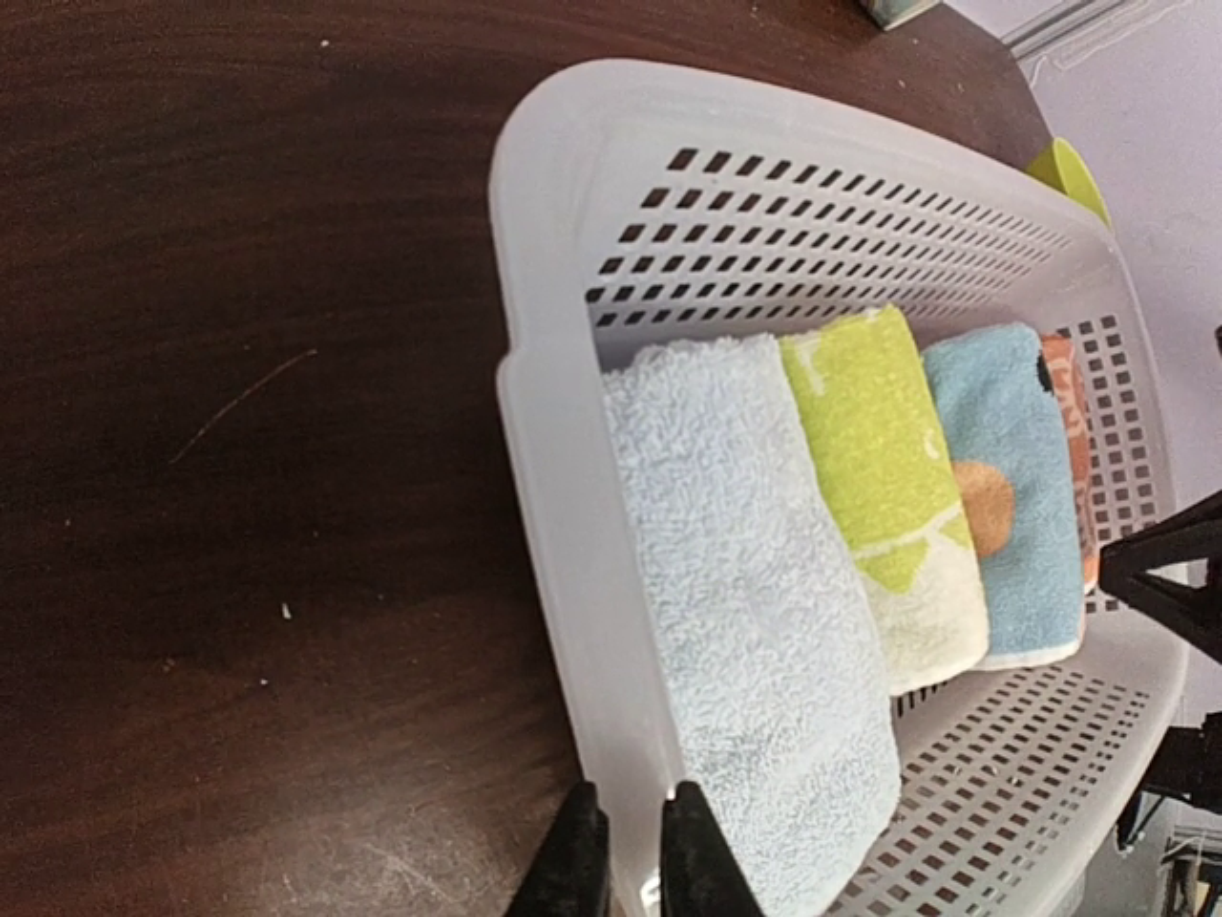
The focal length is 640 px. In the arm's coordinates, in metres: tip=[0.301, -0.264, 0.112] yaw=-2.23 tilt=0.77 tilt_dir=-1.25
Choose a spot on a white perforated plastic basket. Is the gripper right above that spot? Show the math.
White perforated plastic basket: pixel (673, 201)
Spot straight below the gripper: (632, 810)
Error right in the image ~ 0.024 m
Error up in the image ~ 0.130 m
Image right, in the arm's axes = (cos(yaw), sin(yaw)) = (cos(-2.23), sin(-2.23)) = (-0.612, -0.790)
Image up, in the arm's axes = (-sin(yaw), cos(yaw)) = (0.790, -0.612)
Move = error right * image right + error up * image up = 0.024 * (-0.612, -0.790) + 0.130 * (0.790, -0.612) = (0.088, -0.099) m
Target = tip + move = (0.301, -0.264) + (0.088, -0.099) = (0.389, -0.363) m
Distance to move = sqrt(0.088**2 + (-0.099)**2) = 0.132 m
Lined up (within 0.02 m)? 0.132 >= 0.02, so no
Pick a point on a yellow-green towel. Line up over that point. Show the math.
Yellow-green towel: pixel (854, 371)
Spot straight below the gripper: (632, 810)
Error right in the image ~ 0.101 m
Error up in the image ~ 0.105 m
Image right, in the arm's axes = (cos(yaw), sin(yaw)) = (cos(-2.23), sin(-2.23)) = (-0.612, -0.790)
Image up, in the arm's axes = (-sin(yaw), cos(yaw)) = (0.790, -0.612)
Move = error right * image right + error up * image up = 0.101 * (-0.612, -0.790) + 0.105 * (0.790, -0.612) = (0.021, -0.144) m
Target = tip + move = (0.301, -0.264) + (0.021, -0.144) = (0.322, -0.408) m
Distance to move = sqrt(0.021**2 + (-0.144)**2) = 0.146 m
Lined up already (within 0.02 m)? 0.146 >= 0.02, so no
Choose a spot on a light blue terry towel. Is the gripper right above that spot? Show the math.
Light blue terry towel: pixel (990, 383)
Spot straight below the gripper: (632, 810)
Error right in the image ~ 0.173 m
Error up in the image ~ 0.114 m
Image right, in the arm's axes = (cos(yaw), sin(yaw)) = (cos(-2.23), sin(-2.23)) = (-0.612, -0.790)
Image up, in the arm's axes = (-sin(yaw), cos(yaw)) = (0.790, -0.612)
Move = error right * image right + error up * image up = 0.173 * (-0.612, -0.790) + 0.114 * (0.790, -0.612) = (-0.016, -0.206) m
Target = tip + move = (0.301, -0.264) + (-0.016, -0.206) = (0.285, -0.470) m
Distance to move = sqrt((-0.016)**2 + (-0.206)**2) = 0.207 m
Lined up (within 0.02 m)? 0.207 >= 0.02, so no
